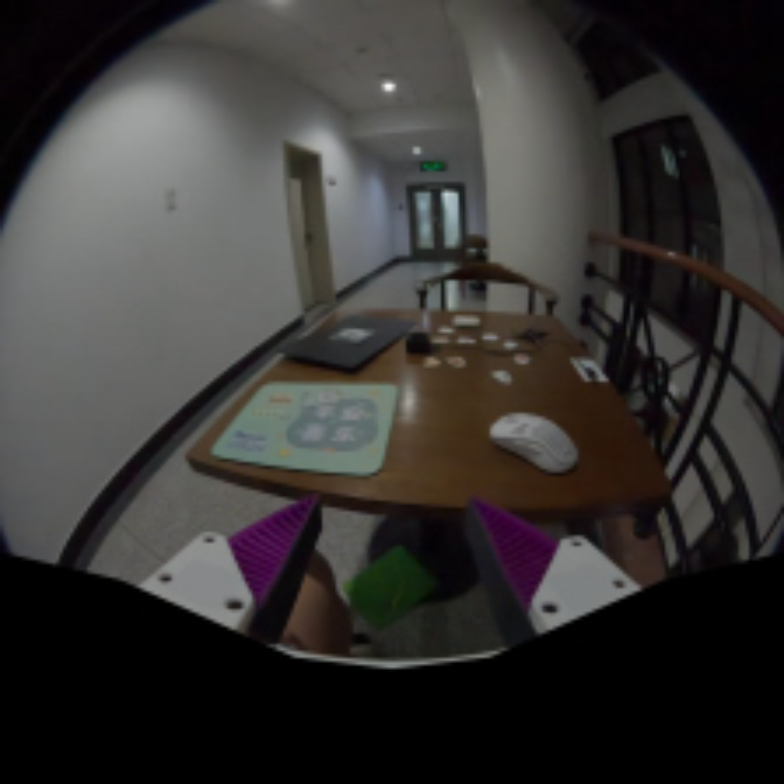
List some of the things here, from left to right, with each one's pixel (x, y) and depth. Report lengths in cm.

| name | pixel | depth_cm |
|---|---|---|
| green mouse pad | [309, 428] | 44.3 |
| black laptop | [355, 341] | 70.6 |
| green object | [383, 593] | 84.2 |
| small black box | [418, 341] | 64.5 |
| wooden chair | [474, 271] | 145.5 |
| white computer mouse | [533, 439] | 33.7 |

